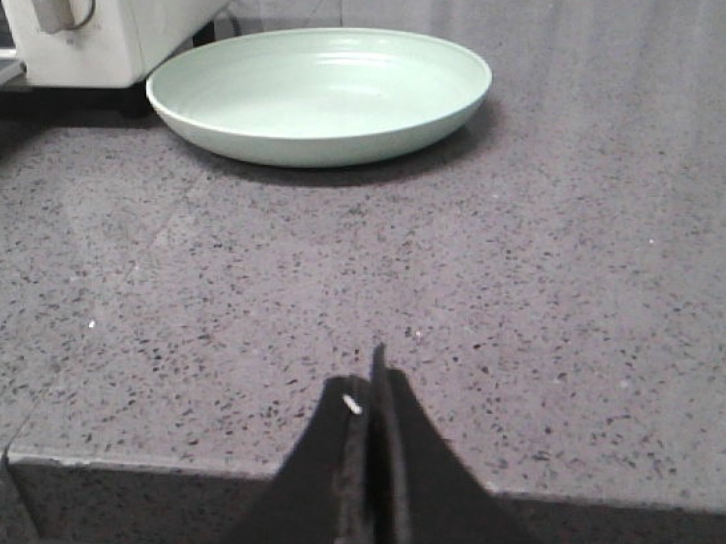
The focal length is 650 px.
Operator: What's the as-the-crow-flies distance from the green plate at [318, 92] to the point at [412, 194]? Reply in plain English.
Robot: 0.145 m or so.
Operator: When you look at this picture and think about how far things are from the camera, which would you say is nearer, the point at [412, 194] or the point at [270, 60]? Reply in plain English.
Robot: The point at [412, 194] sits closer.
Operator: Please report the distance between the lens and the green plate at [318, 92]. Reply in plain English.
Robot: 0.419 m from the camera.
Operator: Please report the distance between the lens and the point at [604, 286]. Reply in plain English.
Robot: About 0.246 m from the camera.
Operator: What's the z-distance of the point at [298, 41] from the camera? Reply in plain English.
Robot: Looks like 0.455 m.
Operator: Tell me the distance between the camera and the point at [657, 430]. Reply in plain English.
Robot: That's 0.190 m.
Operator: What's the camera's distance to the point at [549, 423]? Reply in plain English.
Robot: I'd estimate 0.192 m.
Operator: Let me know the depth of the point at [488, 350]. Reply in plain English.
Robot: Somewhere near 0.218 m.
